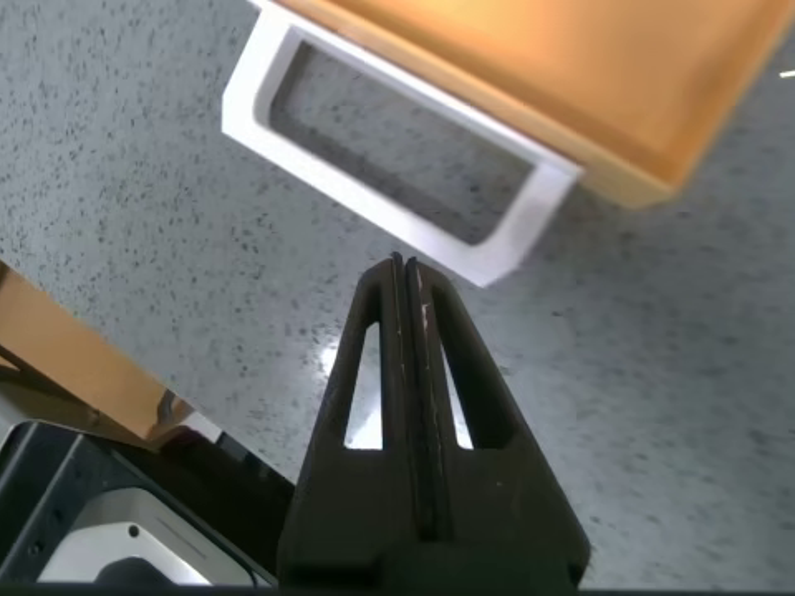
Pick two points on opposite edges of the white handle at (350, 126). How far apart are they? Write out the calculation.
True span ≈ 14.4 cm
Endpoints: (239, 64), (540, 232)
Apparent span = √((540 − 239)² + (232 − 64)²) = 345 px
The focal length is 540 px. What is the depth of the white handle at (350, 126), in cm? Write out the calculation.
Distance = focal length × true span ÷ apparent span = 540 × 14.4 ÷ 345 = 22.5 cm
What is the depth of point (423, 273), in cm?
11.5
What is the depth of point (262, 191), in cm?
26.7
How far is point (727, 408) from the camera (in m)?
0.222
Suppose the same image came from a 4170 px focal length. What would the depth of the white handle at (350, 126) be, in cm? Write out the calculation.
Distance = focal length × true span ÷ apparent span = 4170 × 14.4 ÷ 345 = 174.1 cm
